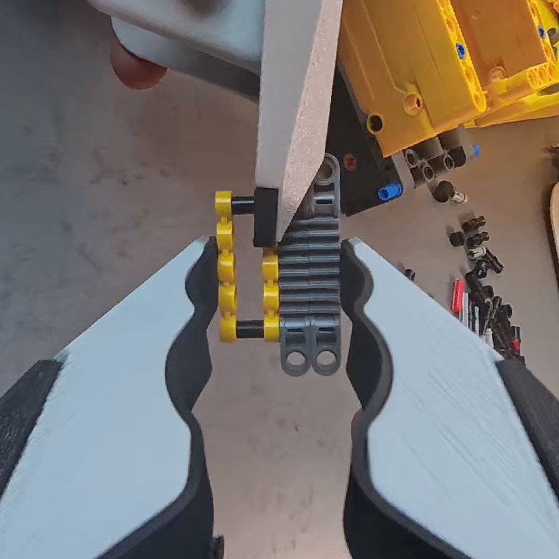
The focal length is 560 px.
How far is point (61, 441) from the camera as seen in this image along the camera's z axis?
3.07 inches

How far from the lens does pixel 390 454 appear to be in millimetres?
76

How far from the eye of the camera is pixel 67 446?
0.253ft

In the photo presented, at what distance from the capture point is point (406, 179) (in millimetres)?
212

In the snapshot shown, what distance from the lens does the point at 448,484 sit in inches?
2.82

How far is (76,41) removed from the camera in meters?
0.174

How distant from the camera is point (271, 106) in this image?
0.396 feet

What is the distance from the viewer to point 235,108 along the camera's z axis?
208 millimetres

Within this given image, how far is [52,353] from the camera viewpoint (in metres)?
0.153
